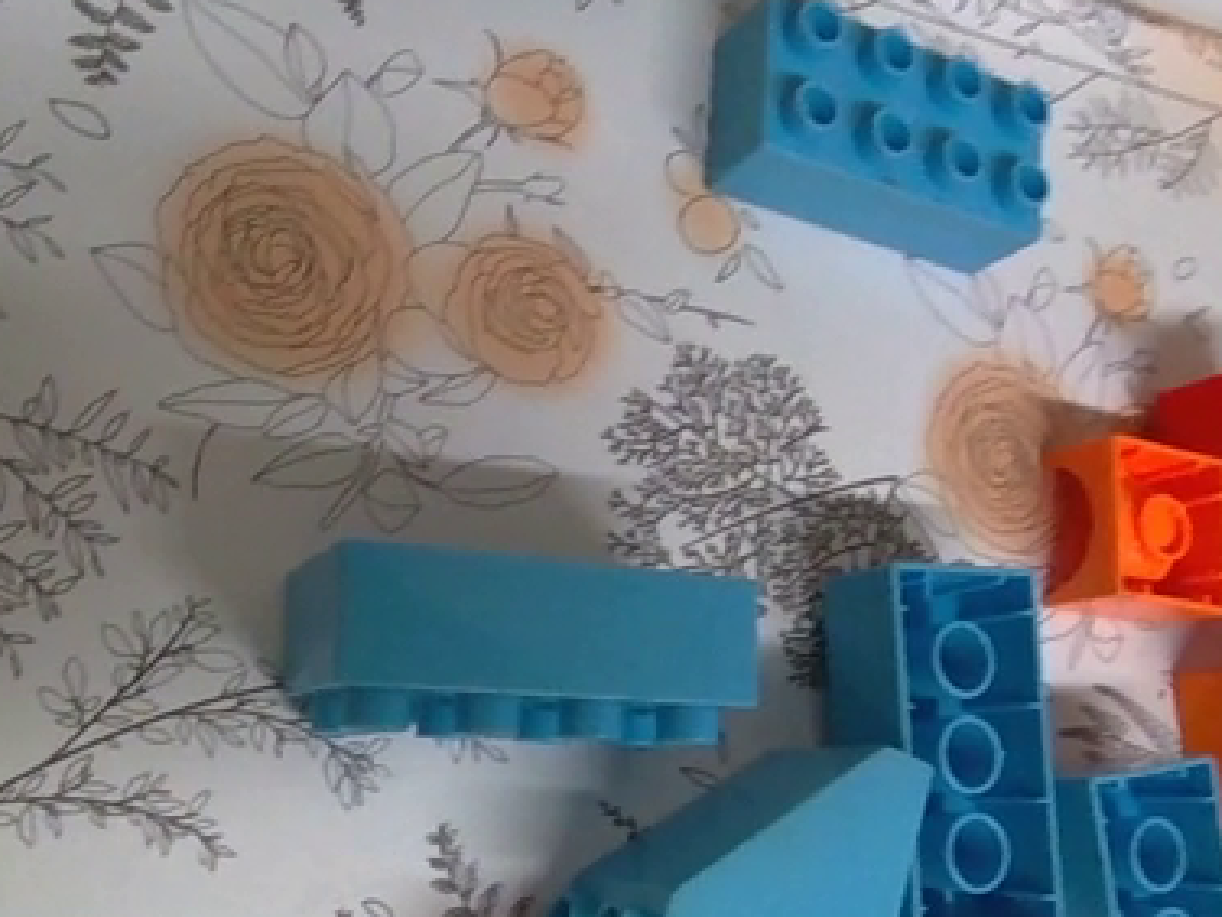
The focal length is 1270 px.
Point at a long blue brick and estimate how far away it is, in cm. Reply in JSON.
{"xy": [440, 642], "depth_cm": 16.6}
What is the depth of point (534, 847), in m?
0.201
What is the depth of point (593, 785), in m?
0.206
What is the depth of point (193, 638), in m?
0.185
